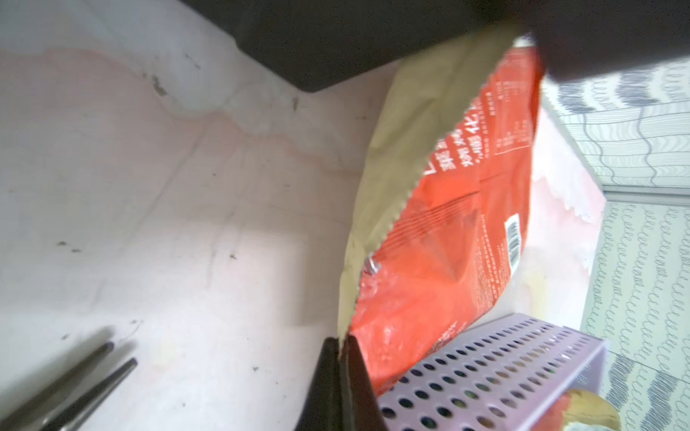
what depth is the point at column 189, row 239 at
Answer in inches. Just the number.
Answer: 4.1
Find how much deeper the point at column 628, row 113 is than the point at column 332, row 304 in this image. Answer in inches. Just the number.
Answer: 7.7
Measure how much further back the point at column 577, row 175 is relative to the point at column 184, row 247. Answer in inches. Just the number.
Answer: 12.9
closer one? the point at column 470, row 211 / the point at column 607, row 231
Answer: point at column 470, row 211
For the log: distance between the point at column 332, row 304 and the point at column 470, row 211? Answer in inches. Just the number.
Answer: 4.3
